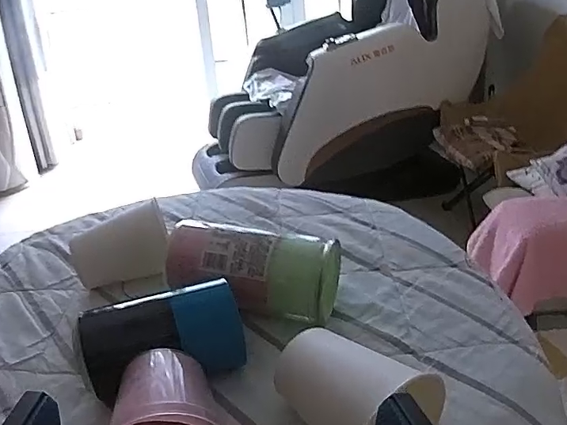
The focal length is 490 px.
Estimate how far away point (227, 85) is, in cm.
279.2
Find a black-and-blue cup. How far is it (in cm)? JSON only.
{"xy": [163, 335], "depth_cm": 30.9}
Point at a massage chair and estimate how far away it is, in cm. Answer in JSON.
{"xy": [351, 104], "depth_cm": 165.0}
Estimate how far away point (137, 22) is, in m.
2.77
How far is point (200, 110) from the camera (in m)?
2.97
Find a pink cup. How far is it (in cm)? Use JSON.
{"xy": [163, 416], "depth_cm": 24.1}
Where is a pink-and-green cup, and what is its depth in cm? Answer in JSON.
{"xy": [254, 267], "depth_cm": 35.7}
